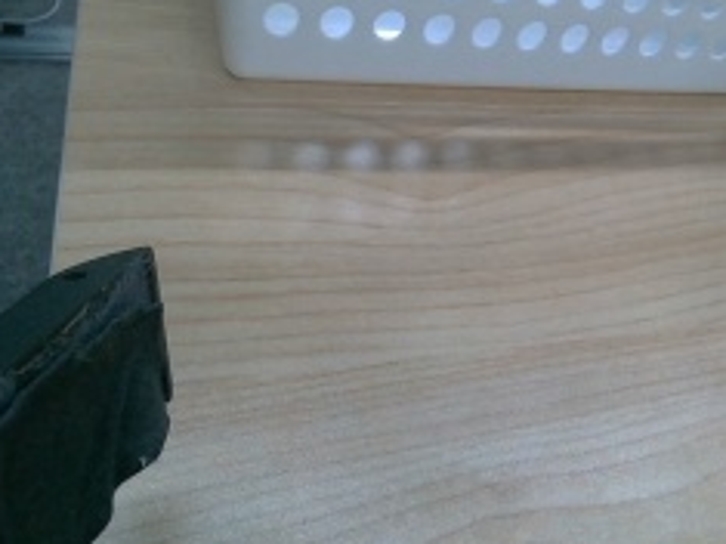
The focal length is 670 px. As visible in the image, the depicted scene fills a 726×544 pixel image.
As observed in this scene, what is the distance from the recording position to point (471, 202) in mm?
179

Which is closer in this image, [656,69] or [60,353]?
[60,353]

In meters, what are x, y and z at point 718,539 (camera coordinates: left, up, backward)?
(-0.071, -0.054, -0.129)

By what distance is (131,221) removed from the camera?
6.25 inches

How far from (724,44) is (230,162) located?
0.17 metres

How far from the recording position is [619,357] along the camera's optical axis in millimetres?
155

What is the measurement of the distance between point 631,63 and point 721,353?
105mm

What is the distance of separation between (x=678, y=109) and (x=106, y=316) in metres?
0.21

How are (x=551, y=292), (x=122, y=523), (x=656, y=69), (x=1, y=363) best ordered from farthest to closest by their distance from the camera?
(x=656, y=69), (x=551, y=292), (x=122, y=523), (x=1, y=363)

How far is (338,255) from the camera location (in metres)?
0.16

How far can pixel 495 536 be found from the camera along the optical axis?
0.406ft

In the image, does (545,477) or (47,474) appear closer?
(47,474)

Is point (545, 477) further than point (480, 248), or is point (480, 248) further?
point (480, 248)

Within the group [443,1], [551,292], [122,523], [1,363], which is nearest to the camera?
[1,363]

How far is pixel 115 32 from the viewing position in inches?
7.96

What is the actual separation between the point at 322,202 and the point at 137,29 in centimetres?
8.6

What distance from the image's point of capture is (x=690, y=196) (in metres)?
0.20

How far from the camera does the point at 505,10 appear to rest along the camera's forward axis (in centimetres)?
19.0

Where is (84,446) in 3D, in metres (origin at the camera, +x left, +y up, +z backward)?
(0.029, -0.018, -0.073)

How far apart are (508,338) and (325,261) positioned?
1.82 inches

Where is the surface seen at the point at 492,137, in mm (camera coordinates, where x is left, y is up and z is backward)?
(-39, 40, -199)

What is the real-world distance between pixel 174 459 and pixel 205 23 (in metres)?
0.14

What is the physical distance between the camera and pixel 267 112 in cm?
19.0
